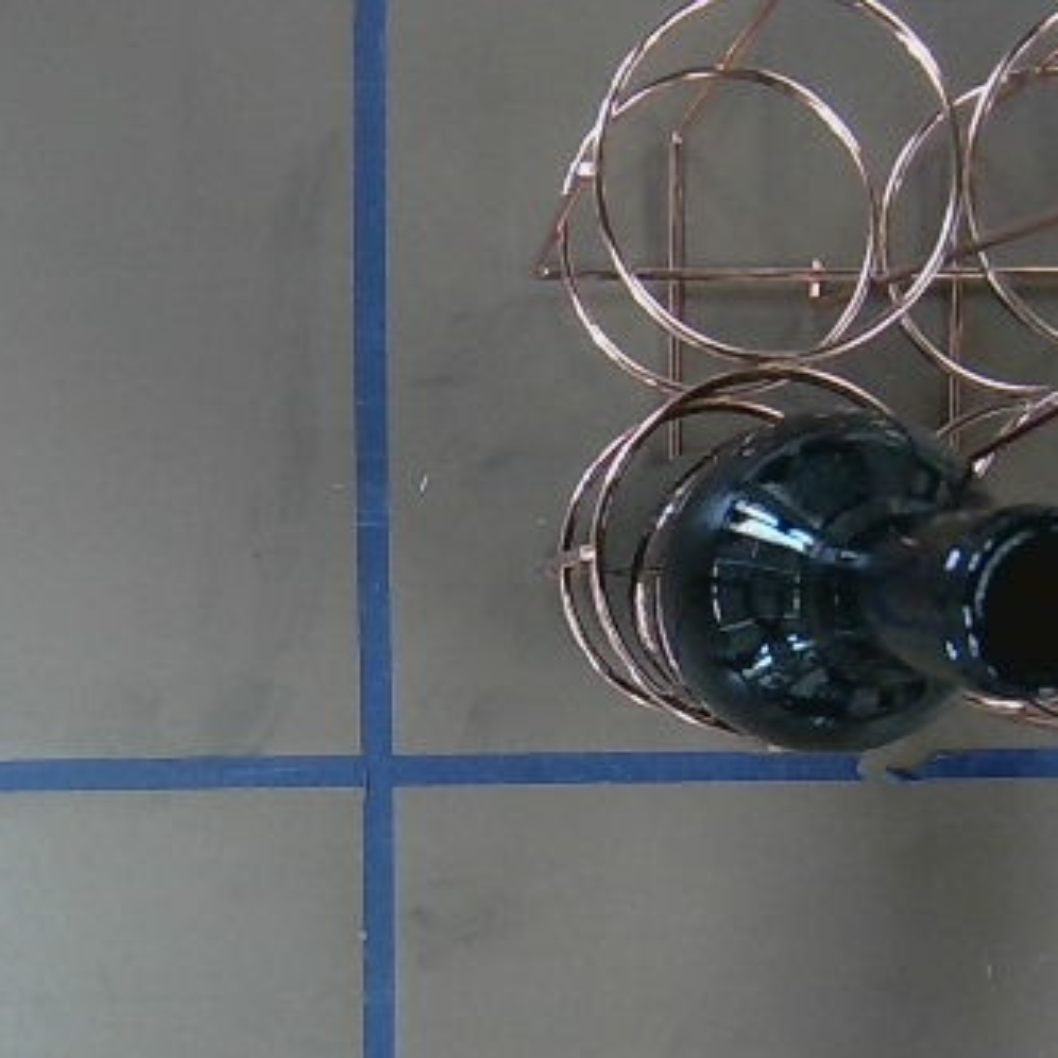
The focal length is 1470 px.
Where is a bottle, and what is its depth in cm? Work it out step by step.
Location: (833, 584)
Opposite edges: (837, 412), (923, 722)
Span in the image = √((923 − 837)² + (722 − 412)²) = 322 px
Physical span ≈ 6.6 cm
Depth = focal length × physical span / span in the image = 1470 × 6.6 / 322 = 30.1 cm
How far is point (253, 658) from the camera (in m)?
0.460
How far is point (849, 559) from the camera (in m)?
0.272
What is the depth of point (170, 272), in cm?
44.7
